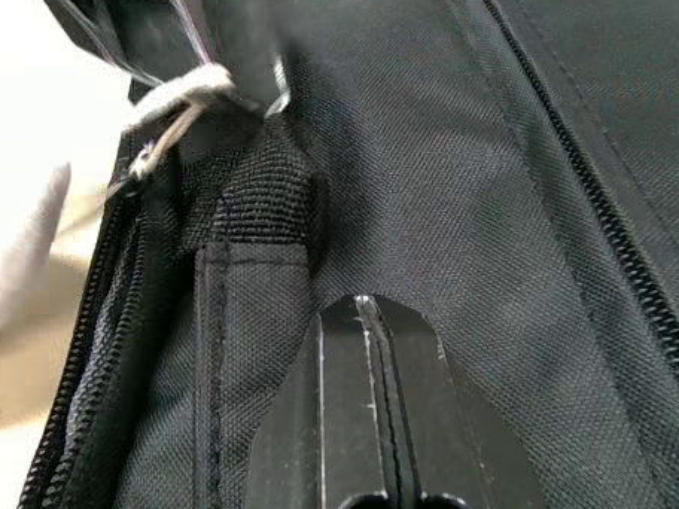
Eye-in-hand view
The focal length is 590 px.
From the look of it, the point at (x=326, y=356) is 6.8 centimetres from the camera.
The point at (x=504, y=383) appears at a camera distance of 8.8 centimetres.
Weighing the point at (x=107, y=508) against the point at (x=541, y=259) for camera distance, the nearer is the point at (x=107, y=508).
Measured from the camera, the point at (x=505, y=325) is 9.4 centimetres away.
From the look of it, the point at (x=623, y=401) is 8.4 centimetres from the camera.
The 3D distance between the point at (x=505, y=325) and the point at (x=588, y=481) comes to 2.5 centimetres.
